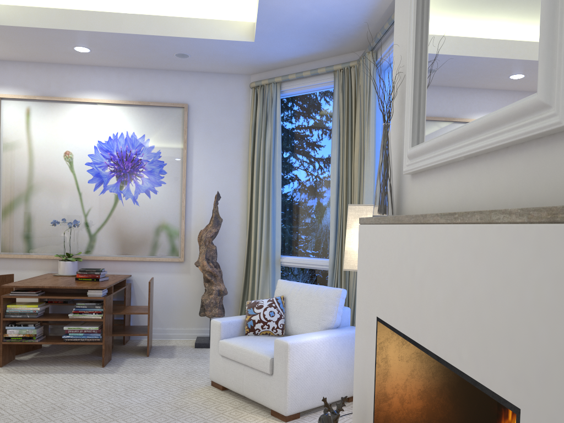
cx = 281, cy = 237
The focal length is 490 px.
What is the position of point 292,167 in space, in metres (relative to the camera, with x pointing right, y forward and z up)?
(0.10, 4.37, 0.63)

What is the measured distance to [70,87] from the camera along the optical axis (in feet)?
14.5

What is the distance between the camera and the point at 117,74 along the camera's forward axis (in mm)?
4464

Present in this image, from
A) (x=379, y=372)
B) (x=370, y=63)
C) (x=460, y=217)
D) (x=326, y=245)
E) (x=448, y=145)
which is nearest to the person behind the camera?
(x=460, y=217)

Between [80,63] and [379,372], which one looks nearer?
[379,372]

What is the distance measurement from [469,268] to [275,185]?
337cm

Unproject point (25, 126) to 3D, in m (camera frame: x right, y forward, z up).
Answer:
(-2.31, 4.39, 1.00)

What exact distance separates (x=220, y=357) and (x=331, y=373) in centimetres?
75

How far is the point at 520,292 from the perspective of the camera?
864mm

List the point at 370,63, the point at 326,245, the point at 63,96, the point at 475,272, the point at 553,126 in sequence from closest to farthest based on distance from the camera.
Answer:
1. the point at 553,126
2. the point at 475,272
3. the point at 370,63
4. the point at 326,245
5. the point at 63,96

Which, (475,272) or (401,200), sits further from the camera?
(401,200)

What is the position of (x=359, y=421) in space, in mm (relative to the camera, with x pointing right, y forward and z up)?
(303, 1912, -721)

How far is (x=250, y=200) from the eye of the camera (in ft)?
14.7

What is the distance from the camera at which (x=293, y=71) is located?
14.0 feet

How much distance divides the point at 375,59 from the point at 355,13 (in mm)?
395

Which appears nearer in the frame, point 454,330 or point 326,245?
point 454,330

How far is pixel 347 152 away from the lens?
154 inches

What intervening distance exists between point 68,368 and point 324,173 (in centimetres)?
252

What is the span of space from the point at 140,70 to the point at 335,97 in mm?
1849

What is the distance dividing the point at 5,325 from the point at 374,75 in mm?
3255

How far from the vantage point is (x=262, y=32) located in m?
3.57

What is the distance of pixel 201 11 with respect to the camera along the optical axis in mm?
3788

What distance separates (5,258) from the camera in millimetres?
4412
